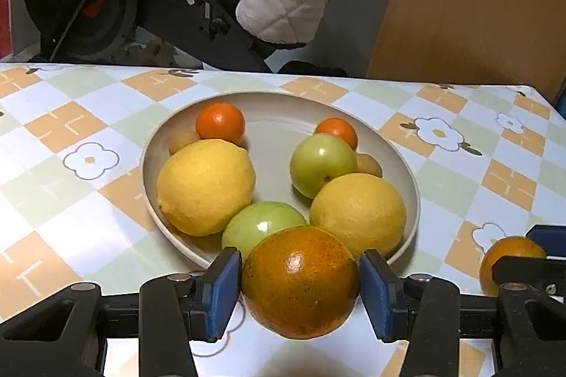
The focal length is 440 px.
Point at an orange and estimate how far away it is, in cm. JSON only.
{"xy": [300, 283], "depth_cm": 13.5}
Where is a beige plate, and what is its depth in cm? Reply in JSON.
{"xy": [280, 119], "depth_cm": 37.2}
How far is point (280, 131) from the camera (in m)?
0.364
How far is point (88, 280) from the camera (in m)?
0.229
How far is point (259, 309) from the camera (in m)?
0.140
